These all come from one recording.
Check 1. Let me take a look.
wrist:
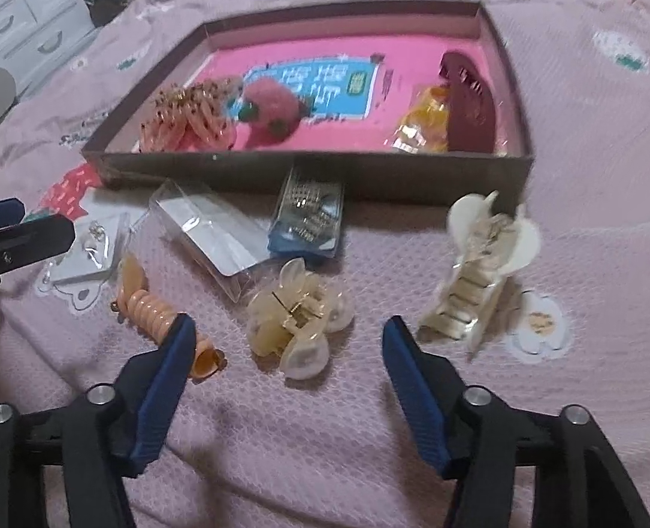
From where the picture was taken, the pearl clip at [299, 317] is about 5.7 inches away.
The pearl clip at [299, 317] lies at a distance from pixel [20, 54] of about 59.2 inches.
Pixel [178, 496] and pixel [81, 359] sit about 3.8 inches from each other.
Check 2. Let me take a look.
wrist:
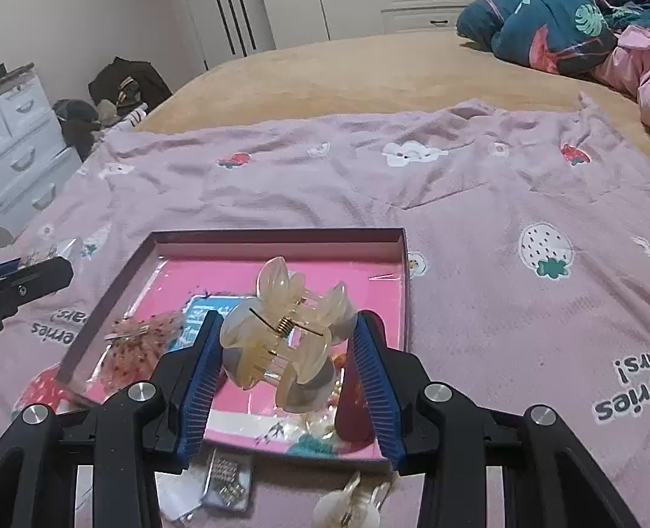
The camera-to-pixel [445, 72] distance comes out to 34.2 inches.
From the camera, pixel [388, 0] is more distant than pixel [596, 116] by 59.1 inches.
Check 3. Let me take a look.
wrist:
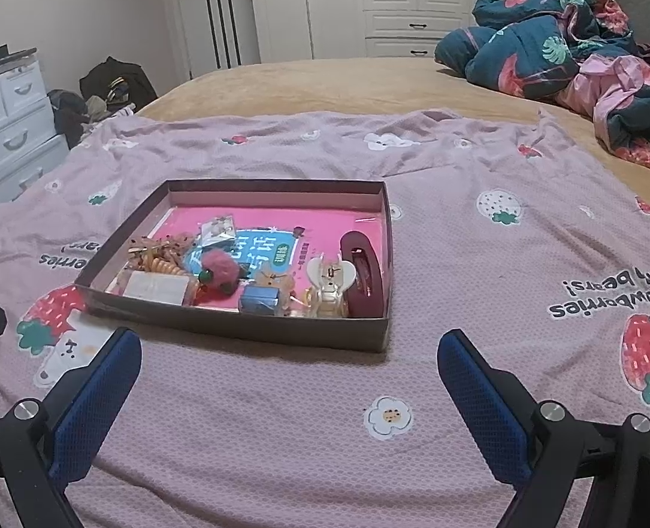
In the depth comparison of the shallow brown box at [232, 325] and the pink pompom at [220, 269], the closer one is the shallow brown box.
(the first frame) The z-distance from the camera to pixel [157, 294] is 7.4 inches.
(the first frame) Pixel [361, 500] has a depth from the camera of 4.6 inches.
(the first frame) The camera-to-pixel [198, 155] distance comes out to 7.7 inches.
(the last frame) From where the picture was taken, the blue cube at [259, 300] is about 11.3 inches away.
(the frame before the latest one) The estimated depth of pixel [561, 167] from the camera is 16.3 inches.
